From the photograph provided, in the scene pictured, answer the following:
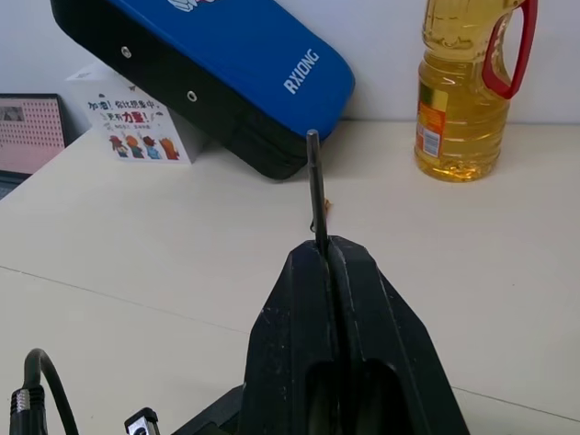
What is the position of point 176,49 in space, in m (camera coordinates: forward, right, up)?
(0.380, -0.119, 0.177)

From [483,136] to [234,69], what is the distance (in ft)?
0.927

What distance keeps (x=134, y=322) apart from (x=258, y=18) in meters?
0.385

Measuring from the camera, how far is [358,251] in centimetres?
8.0

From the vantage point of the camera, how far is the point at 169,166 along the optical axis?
1.908ft

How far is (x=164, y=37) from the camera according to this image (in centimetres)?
37.7

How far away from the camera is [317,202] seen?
0.095m

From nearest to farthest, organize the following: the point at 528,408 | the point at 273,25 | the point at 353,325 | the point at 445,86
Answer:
the point at 353,325, the point at 528,408, the point at 445,86, the point at 273,25

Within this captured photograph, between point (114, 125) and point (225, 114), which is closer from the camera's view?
point (225, 114)

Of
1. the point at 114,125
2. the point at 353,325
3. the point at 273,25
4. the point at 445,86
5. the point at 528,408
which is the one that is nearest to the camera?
the point at 353,325

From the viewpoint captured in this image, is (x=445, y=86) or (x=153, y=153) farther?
(x=153, y=153)

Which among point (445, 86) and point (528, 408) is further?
point (445, 86)

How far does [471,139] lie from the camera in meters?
0.400

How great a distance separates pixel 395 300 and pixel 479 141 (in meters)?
0.396

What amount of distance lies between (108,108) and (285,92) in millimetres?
299

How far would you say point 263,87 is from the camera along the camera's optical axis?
1.337 feet

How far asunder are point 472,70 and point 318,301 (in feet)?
1.208

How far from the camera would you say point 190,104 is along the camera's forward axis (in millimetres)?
429

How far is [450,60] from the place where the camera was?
35.3 cm

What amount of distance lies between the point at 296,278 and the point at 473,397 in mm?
265

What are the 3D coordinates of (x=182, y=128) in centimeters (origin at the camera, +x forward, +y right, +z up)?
(54.3, -16.2, 13.4)

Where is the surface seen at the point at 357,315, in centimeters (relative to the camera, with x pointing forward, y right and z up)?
(6.4, 1.2, -1.7)

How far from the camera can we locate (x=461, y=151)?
1.349ft
